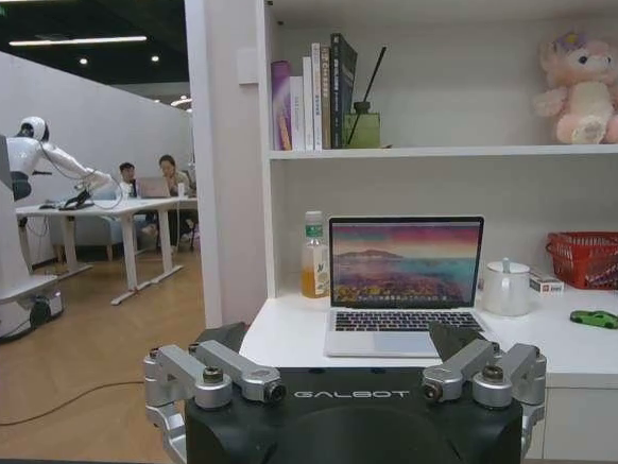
depth of pixel 590,324
(A) 79 cm
(B) 164 cm
(C) 113 cm
=> (A) 79 cm
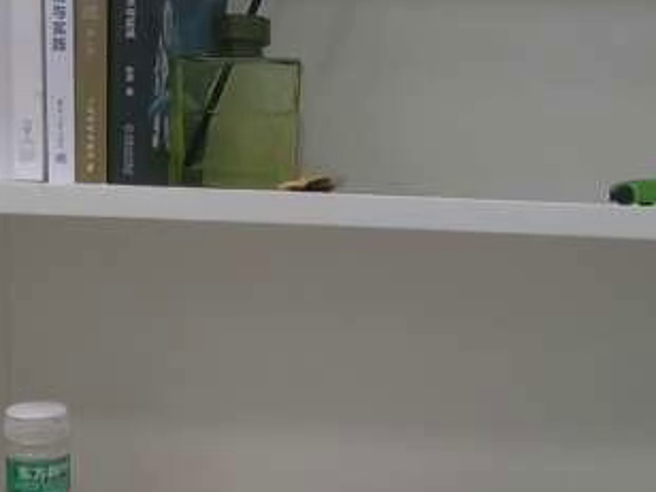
depth of pixel 582,363
(A) 164 cm
(B) 109 cm
(C) 49 cm
(D) 73 cm
=> (D) 73 cm
